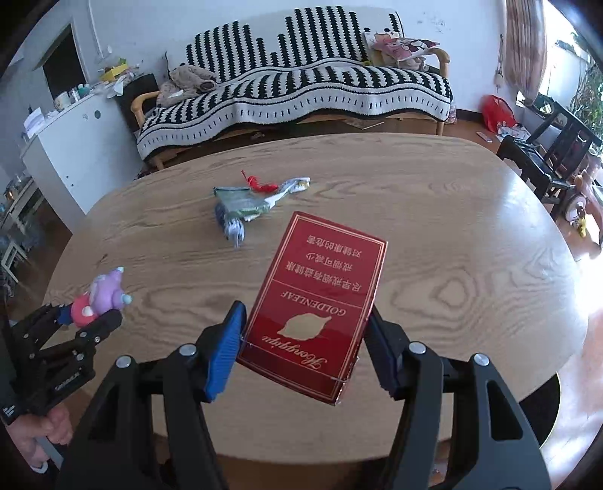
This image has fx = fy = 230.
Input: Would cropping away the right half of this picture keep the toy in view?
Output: Yes.
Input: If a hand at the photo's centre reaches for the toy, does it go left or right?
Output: Left.
